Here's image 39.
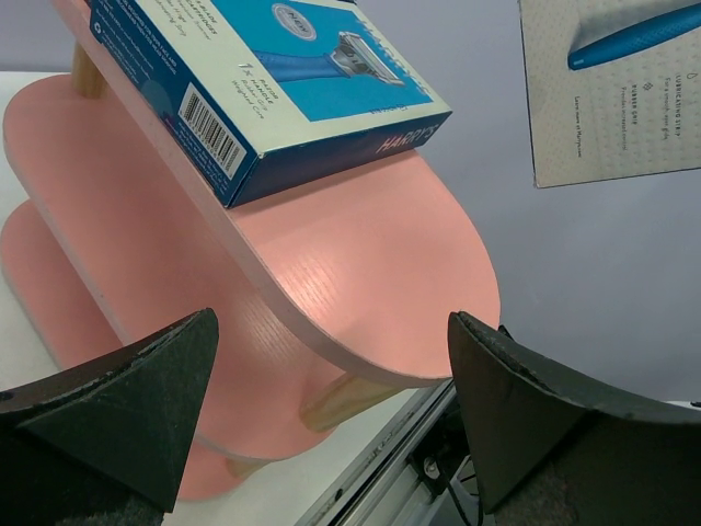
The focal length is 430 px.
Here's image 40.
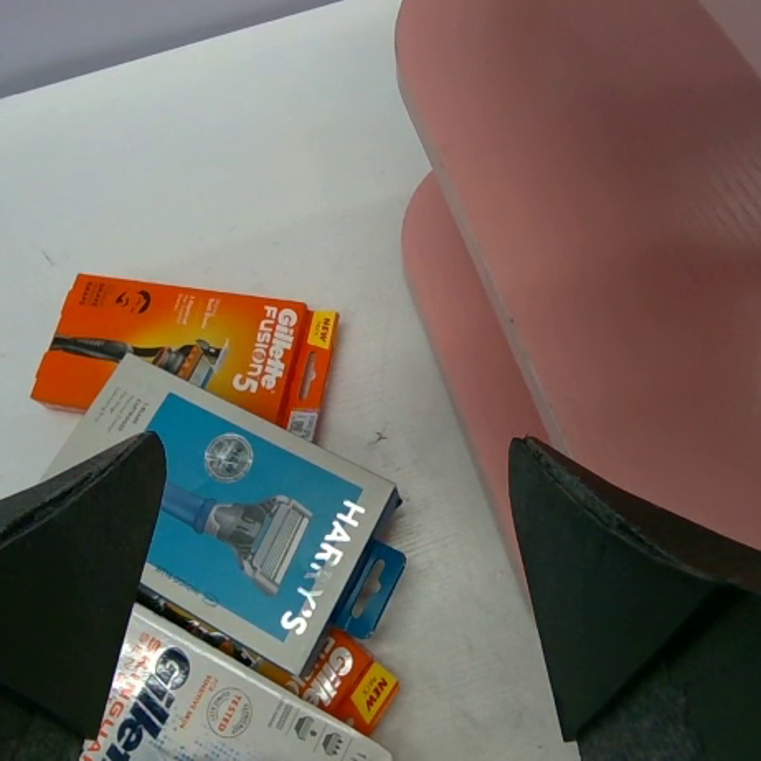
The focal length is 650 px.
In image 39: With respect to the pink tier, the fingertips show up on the right side of the frame.
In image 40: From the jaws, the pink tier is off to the right as seen in the photo.
